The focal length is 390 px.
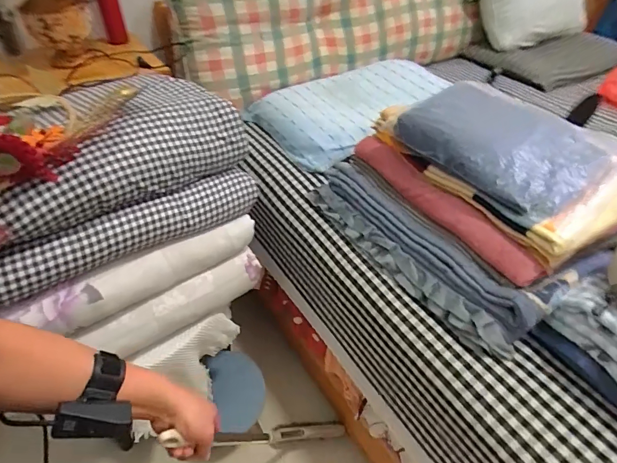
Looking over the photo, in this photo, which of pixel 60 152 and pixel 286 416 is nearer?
pixel 60 152

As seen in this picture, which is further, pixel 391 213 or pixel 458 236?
pixel 391 213

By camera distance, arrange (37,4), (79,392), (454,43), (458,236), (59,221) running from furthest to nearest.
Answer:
1. (454,43)
2. (37,4)
3. (458,236)
4. (59,221)
5. (79,392)

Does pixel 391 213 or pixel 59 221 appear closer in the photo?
pixel 59 221

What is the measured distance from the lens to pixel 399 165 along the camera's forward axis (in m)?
0.91

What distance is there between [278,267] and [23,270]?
0.64m

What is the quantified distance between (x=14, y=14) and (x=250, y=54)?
619mm

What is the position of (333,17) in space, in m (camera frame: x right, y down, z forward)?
(0.087, -0.775, 1.418)

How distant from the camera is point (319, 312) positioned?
102.3 cm

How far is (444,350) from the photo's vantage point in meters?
0.74

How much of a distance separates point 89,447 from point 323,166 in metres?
1.11

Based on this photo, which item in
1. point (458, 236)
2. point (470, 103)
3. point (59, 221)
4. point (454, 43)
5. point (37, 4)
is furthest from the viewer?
point (454, 43)

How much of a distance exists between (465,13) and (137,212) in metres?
1.63

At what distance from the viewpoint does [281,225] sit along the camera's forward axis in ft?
3.41

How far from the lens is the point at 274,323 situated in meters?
1.30

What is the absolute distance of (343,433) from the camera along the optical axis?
3.965 ft

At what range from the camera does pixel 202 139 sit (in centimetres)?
80.8

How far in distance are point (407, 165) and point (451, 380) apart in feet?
1.49

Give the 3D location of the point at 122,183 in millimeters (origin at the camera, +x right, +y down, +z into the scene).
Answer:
(-334, -86, 682)

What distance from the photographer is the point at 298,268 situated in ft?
3.45

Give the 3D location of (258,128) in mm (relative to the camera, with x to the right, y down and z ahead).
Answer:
(-159, -327, 1223)

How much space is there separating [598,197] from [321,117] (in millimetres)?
718

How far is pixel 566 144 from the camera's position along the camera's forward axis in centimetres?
81.8
